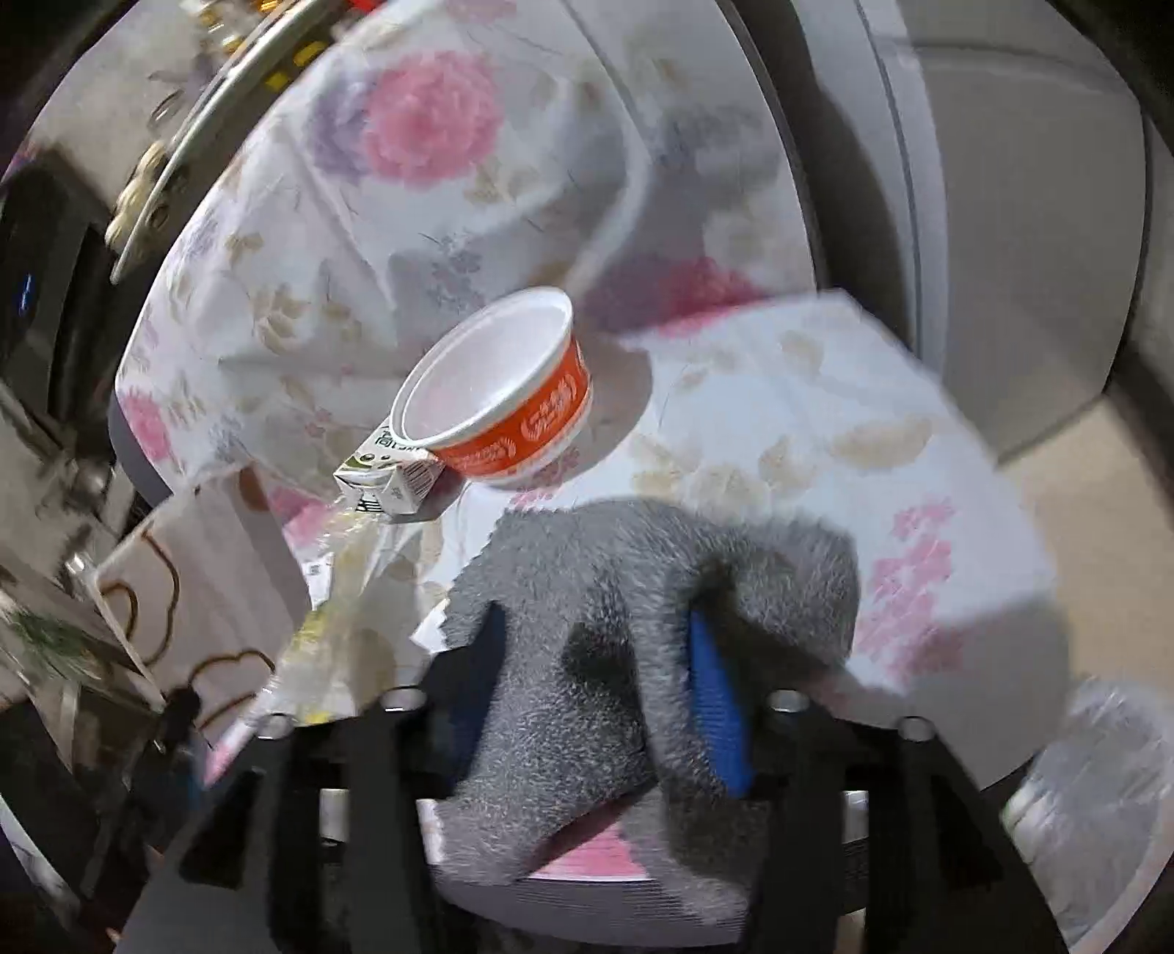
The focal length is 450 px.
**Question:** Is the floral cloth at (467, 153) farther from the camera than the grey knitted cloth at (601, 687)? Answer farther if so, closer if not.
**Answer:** farther

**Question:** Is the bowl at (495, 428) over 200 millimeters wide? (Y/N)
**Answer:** N

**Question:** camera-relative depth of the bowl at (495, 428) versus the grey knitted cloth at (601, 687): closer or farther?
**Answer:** farther

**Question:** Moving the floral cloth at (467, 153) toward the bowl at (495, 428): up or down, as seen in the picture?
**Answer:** down

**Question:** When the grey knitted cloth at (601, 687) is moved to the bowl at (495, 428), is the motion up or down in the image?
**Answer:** up

